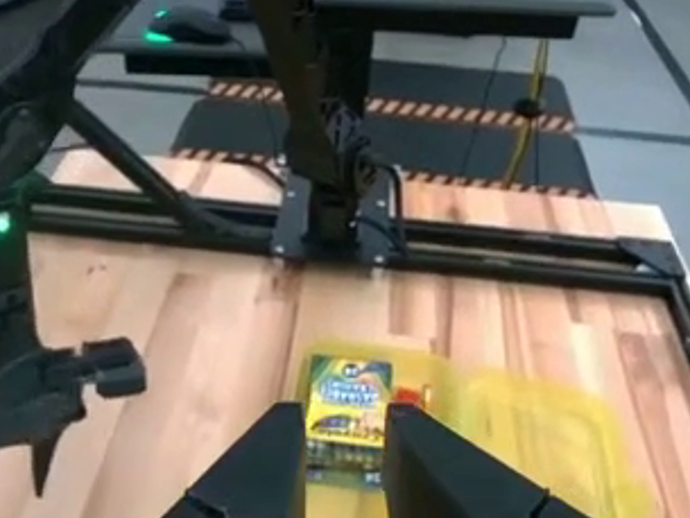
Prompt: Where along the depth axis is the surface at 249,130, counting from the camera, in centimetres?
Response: 275.4 centimetres

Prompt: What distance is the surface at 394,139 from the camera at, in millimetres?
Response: 2662 millimetres

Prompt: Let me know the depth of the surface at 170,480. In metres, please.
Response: 0.575 metres

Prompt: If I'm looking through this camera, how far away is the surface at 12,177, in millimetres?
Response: 371 millimetres

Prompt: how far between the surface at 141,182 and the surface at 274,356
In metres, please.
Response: 0.241 metres

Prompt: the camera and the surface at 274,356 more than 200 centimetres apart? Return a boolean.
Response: false

